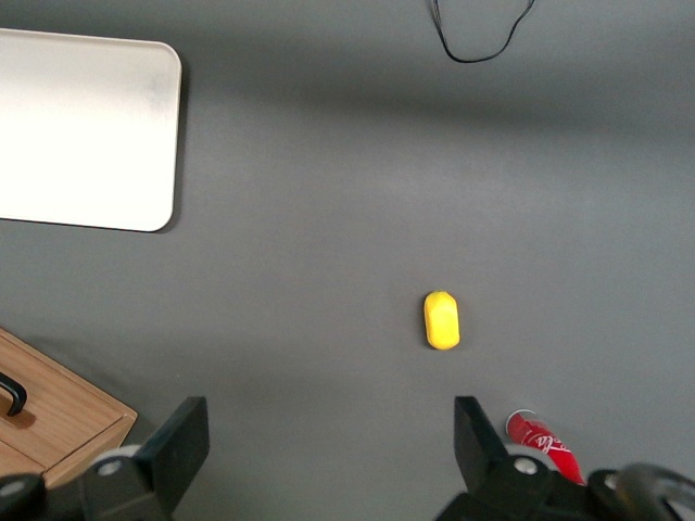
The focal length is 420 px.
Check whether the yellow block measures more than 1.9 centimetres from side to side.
yes

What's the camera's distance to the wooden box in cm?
53.8 centimetres

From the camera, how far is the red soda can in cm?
58.3 centimetres

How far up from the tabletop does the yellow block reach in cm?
4.8 centimetres

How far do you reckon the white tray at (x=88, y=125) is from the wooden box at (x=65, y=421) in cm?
41.1 centimetres

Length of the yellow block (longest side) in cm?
7.9 centimetres

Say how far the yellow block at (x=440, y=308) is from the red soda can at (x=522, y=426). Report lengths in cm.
20.6 centimetres

